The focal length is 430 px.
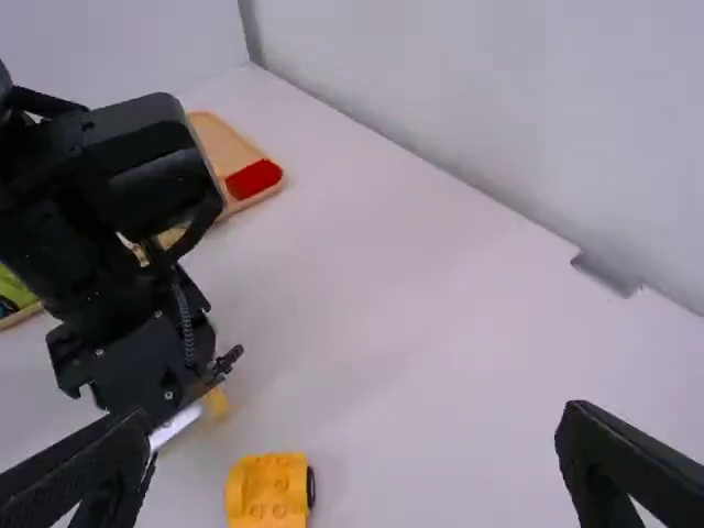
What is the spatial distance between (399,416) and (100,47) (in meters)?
0.73

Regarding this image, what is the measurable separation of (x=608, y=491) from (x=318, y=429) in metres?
0.29

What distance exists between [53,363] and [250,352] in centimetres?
16.0

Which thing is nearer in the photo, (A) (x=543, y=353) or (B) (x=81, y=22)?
(A) (x=543, y=353)

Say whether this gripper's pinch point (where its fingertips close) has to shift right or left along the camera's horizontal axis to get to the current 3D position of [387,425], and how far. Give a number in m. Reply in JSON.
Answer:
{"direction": "right", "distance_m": 0.027}

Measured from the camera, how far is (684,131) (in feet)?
1.19

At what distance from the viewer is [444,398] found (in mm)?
362

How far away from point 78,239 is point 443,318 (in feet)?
1.01

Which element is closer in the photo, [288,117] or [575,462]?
[575,462]

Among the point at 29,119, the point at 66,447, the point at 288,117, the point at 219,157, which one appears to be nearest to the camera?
the point at 66,447

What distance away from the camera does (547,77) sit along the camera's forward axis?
433 millimetres

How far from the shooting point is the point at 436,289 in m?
0.44

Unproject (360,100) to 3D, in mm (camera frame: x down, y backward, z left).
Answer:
(-268, -685, -11)

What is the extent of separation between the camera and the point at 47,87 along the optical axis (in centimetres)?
66.9

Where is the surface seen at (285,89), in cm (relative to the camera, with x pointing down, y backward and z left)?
(-32.1, -76.8, 12.1)

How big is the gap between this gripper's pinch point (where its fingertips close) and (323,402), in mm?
282

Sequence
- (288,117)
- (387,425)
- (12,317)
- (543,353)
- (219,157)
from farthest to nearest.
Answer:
1. (288,117)
2. (219,157)
3. (12,317)
4. (543,353)
5. (387,425)

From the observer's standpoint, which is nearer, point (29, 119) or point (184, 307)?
point (29, 119)

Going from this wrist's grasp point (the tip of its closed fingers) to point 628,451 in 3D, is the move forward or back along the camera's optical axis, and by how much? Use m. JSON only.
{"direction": "back", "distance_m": 0.025}

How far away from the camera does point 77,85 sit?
0.69m

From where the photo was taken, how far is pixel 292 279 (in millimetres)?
460

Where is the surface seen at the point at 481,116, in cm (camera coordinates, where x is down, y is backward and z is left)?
(-18.5, -52.0, -15.5)

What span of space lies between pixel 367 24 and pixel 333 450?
0.54m

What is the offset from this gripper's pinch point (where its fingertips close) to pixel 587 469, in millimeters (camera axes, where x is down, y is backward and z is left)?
(4, 13, -45)

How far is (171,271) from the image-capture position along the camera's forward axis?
29.1 centimetres

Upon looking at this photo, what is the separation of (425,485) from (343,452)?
0.07m

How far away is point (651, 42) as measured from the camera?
35.2 cm
